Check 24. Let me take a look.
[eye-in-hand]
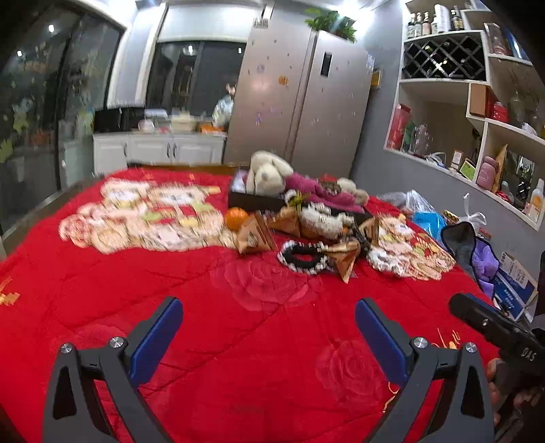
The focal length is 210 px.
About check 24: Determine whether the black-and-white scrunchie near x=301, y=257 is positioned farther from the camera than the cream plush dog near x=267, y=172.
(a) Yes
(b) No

b

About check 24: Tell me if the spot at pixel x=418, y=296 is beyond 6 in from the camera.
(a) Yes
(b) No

a

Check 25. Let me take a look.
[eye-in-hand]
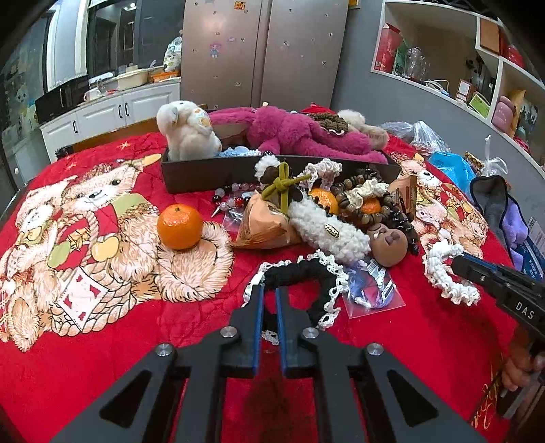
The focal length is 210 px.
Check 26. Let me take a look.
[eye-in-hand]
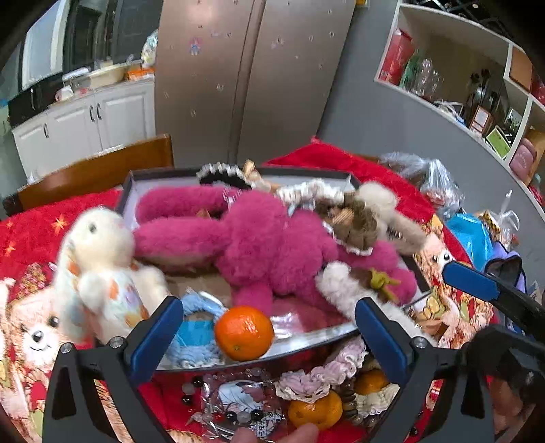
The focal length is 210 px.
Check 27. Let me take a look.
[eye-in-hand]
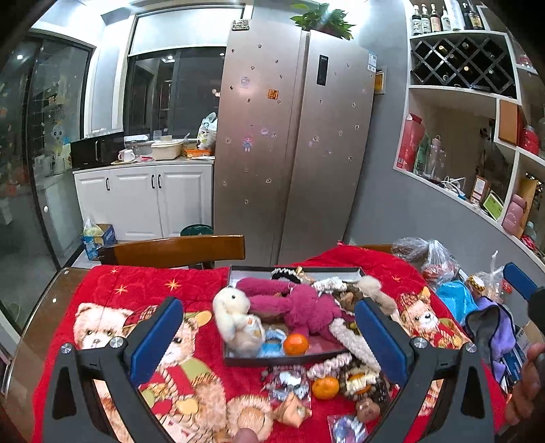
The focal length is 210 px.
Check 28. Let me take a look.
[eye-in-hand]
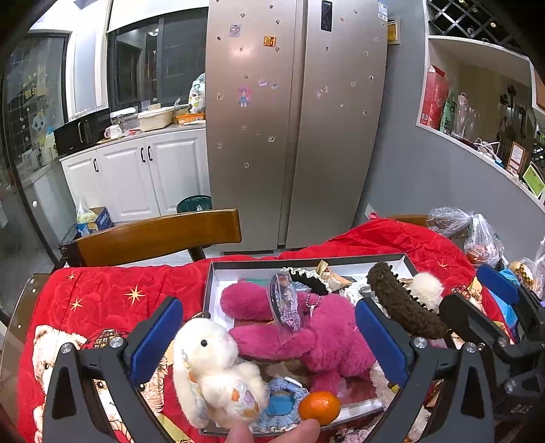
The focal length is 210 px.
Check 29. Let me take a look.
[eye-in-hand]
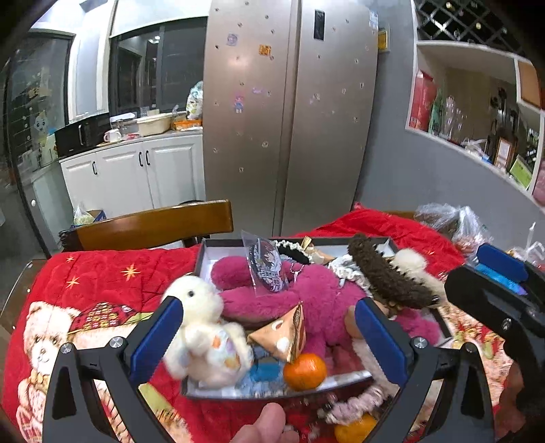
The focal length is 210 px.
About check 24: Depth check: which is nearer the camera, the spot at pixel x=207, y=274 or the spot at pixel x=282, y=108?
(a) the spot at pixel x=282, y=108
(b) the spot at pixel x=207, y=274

b

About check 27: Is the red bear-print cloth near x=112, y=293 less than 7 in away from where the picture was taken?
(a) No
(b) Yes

a

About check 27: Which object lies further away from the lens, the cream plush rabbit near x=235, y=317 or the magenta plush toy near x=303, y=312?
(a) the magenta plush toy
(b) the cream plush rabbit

a

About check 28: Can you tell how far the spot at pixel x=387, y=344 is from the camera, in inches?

3 in

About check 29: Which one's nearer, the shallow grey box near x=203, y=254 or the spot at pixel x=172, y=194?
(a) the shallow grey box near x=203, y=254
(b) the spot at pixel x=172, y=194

a

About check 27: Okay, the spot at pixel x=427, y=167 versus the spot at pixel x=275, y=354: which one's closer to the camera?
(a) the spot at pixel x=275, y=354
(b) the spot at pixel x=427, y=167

a

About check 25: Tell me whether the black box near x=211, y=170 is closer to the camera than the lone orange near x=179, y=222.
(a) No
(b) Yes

a

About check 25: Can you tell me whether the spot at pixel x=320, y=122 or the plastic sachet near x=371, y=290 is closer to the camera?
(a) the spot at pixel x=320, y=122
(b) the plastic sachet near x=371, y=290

b

